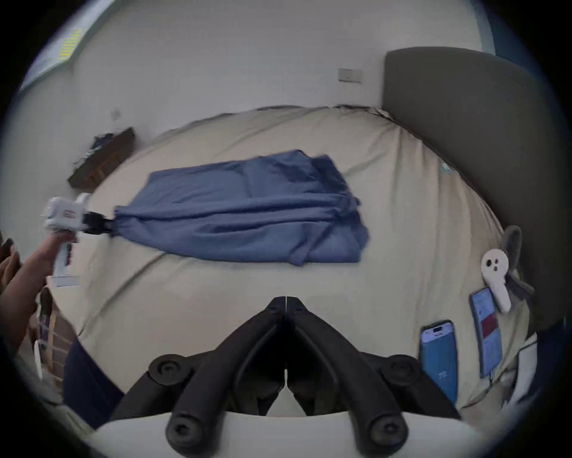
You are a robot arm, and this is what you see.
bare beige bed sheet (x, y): (216,295)
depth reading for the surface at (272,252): 25 cm
